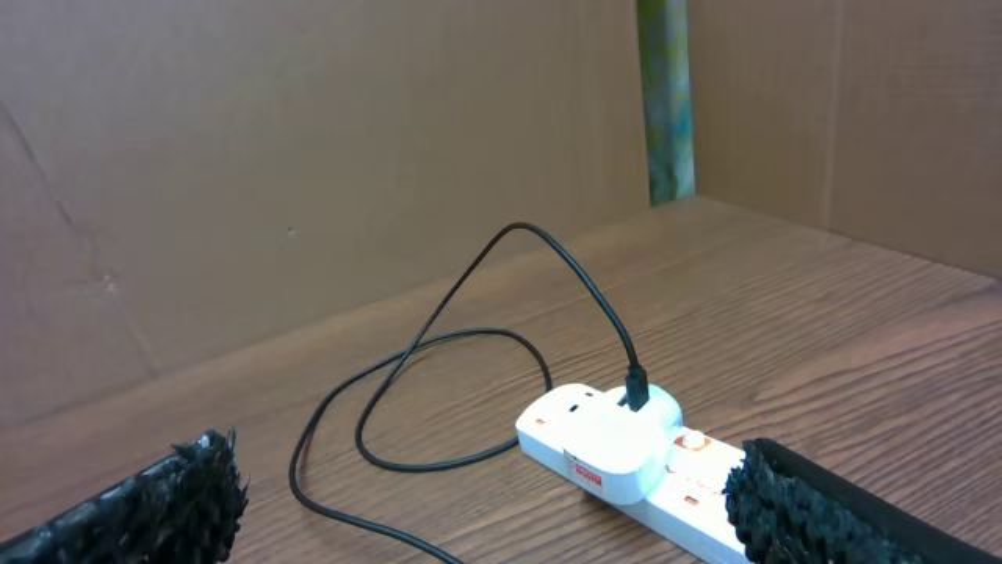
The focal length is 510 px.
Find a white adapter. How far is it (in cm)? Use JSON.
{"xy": [642, 461], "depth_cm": 26.9}
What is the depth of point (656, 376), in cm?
40.7
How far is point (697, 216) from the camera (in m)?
0.696
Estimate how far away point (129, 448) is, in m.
0.463
